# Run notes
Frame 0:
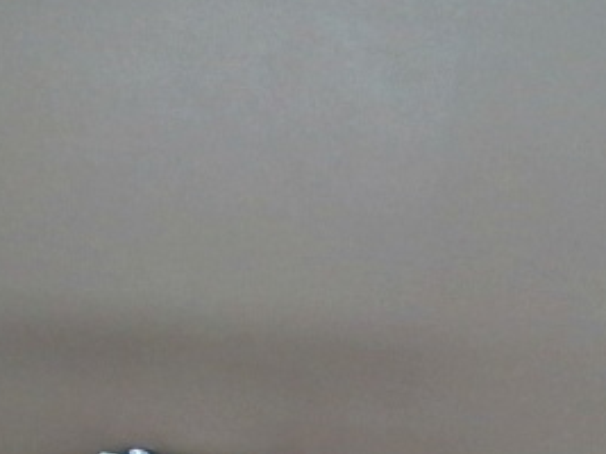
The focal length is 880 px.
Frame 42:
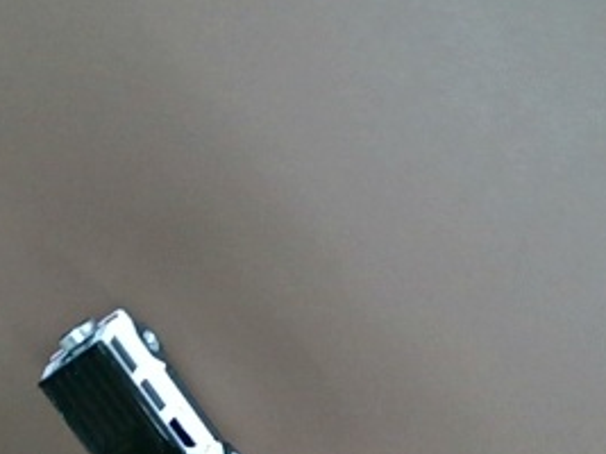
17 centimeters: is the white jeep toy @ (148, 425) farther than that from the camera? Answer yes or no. Yes.
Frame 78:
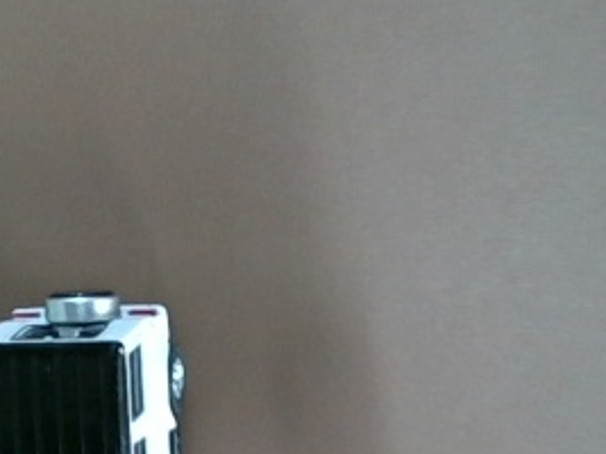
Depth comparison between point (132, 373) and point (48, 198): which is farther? Measured from the camera, the farther of point (132, 373) and point (48, 198) is point (48, 198).
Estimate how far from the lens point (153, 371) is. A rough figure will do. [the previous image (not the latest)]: The camera depth at point (153, 371) is 43 centimeters.
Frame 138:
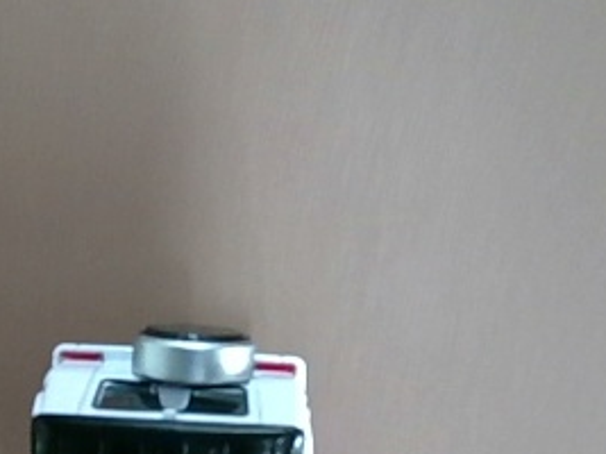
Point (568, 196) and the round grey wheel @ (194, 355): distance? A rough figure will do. distance from point (568, 196) to the round grey wheel @ (194, 355) is roughly 10 centimeters
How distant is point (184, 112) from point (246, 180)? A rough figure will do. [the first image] A string stretched from point (246, 180) to point (184, 112) would measure 5 centimeters.
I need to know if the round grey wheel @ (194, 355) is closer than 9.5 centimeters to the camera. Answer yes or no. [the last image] No.
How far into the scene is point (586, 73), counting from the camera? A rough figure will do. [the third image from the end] As far as I can tell, point (586, 73) is 44 centimeters from the camera.
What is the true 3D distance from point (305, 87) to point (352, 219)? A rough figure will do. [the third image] The Euclidean distance from point (305, 87) to point (352, 219) measures 4 centimeters.
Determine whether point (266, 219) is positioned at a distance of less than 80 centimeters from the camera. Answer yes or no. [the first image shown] Yes.
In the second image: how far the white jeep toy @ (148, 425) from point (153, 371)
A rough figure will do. Between the white jeep toy @ (148, 425) and point (153, 371), the distance is 3 centimeters.
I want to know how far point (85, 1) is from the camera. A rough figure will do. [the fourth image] The distance from the camera to point (85, 1) is 19 centimeters.
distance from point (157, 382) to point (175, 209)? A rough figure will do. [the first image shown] Going straight from point (157, 382) to point (175, 209) covers 10 centimeters.
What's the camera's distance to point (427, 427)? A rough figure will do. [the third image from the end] Point (427, 427) is at a depth of 46 centimeters.
